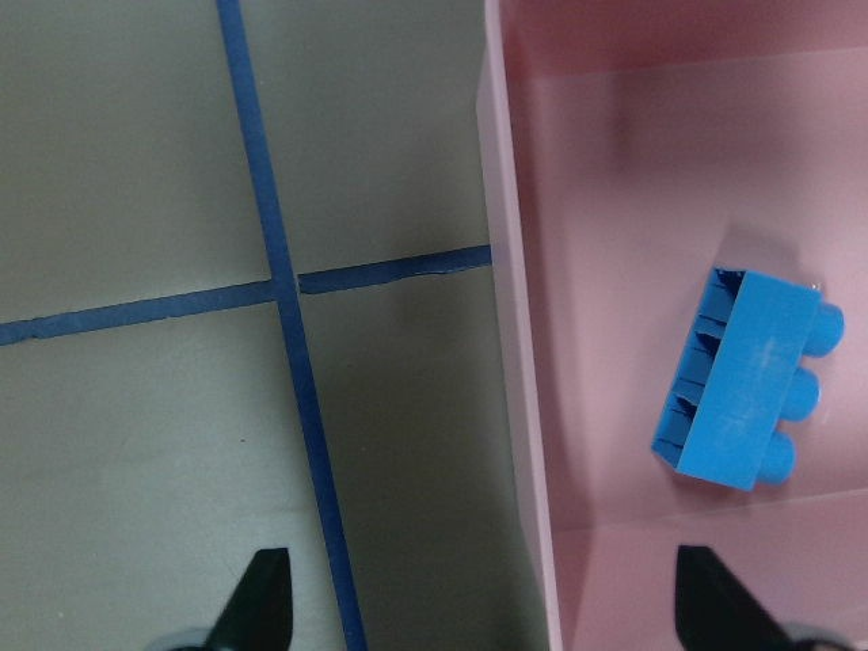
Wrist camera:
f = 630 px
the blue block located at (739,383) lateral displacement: right by 125mm
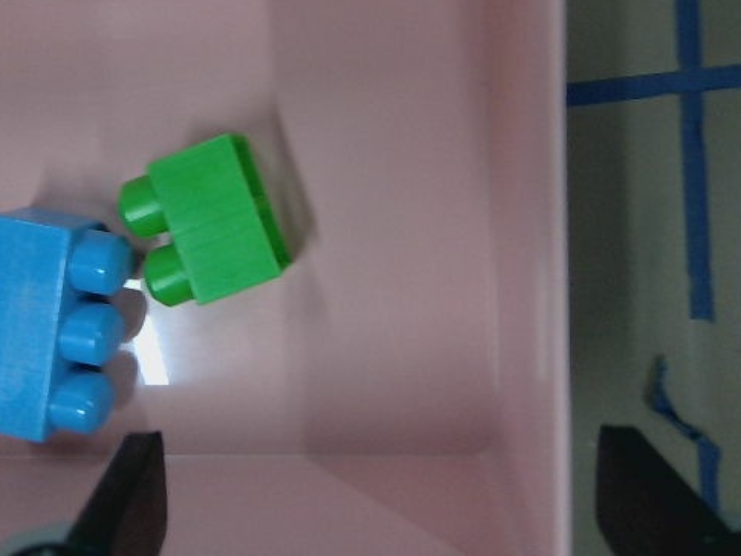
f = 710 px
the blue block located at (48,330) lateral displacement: left by 130mm
